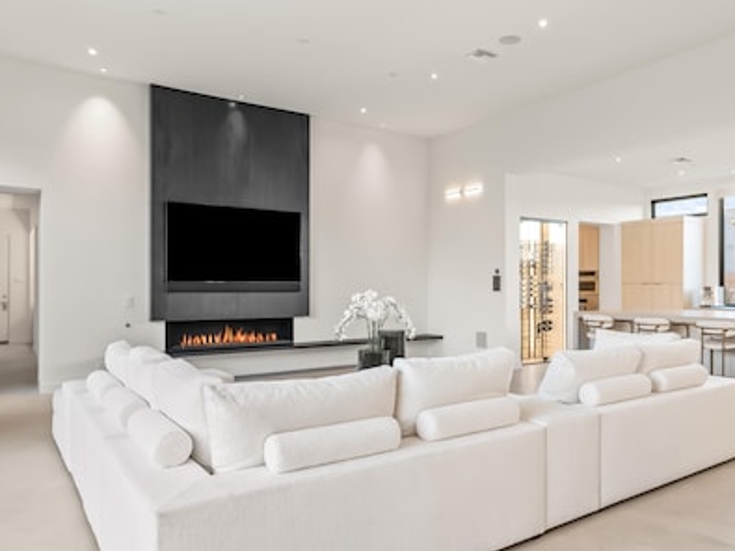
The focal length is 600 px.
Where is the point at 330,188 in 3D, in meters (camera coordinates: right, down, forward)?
(-0.52, -1.28, 9.26)

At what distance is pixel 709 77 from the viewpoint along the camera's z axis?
18.8ft

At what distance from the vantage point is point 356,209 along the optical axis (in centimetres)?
945

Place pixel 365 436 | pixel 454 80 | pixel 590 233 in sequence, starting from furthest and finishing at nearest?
pixel 590 233, pixel 454 80, pixel 365 436

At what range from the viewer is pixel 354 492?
232 cm

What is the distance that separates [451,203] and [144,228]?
14.5 ft

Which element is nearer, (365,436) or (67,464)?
(365,436)

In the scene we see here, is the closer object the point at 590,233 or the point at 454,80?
the point at 454,80

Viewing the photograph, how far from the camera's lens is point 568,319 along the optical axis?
30.8ft

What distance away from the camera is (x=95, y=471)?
2.93m

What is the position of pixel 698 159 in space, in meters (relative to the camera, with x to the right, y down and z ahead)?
(4.77, -1.68, 8.27)

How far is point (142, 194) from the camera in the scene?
7.97 metres

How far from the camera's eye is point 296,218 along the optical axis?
29.4ft

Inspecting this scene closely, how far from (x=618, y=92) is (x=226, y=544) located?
6.50 metres

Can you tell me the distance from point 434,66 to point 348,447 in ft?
17.9

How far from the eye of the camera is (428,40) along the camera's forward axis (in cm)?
620

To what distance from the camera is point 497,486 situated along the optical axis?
8.90 ft

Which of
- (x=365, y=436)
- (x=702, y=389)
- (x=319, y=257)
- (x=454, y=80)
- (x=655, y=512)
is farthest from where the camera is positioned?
(x=319, y=257)

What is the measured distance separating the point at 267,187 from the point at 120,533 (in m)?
6.74

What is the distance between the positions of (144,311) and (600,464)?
6234 millimetres

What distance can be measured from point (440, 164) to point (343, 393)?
7.78 meters

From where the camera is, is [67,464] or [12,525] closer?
[12,525]

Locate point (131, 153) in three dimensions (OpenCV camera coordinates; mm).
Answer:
(-2841, -1474, 7920)
